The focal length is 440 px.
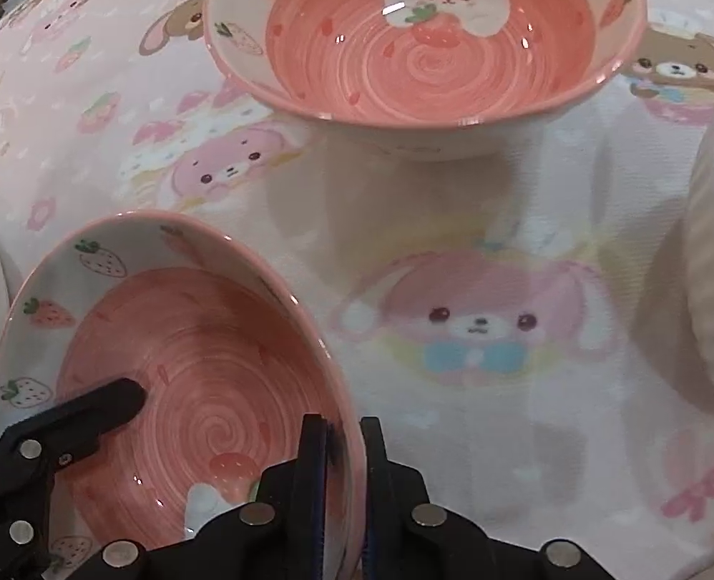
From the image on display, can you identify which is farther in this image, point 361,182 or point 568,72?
point 361,182

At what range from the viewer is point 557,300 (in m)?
0.126

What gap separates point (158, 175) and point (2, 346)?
98 mm

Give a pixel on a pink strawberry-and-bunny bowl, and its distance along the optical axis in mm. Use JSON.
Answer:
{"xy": [193, 368], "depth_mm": 138}

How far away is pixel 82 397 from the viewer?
0.396ft

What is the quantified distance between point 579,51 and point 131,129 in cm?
18.8

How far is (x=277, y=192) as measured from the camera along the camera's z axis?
0.507 feet

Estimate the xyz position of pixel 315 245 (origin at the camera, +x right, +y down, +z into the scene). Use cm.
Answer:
(-1.4, -1.5, 14.8)

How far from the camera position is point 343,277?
0.471ft

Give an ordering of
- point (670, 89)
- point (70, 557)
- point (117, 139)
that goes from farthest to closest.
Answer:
point (117, 139), point (670, 89), point (70, 557)

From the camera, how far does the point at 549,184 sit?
132 millimetres

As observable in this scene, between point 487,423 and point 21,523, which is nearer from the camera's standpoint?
point 21,523

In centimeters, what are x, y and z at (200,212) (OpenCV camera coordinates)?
(-6.0, -3.1, 16.1)

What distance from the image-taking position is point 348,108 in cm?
14.2

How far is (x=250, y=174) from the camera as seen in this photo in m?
0.158

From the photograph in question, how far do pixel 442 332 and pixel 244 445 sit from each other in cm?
7.3

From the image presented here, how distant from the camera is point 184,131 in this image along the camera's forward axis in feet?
0.560

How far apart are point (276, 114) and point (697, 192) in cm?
14.5
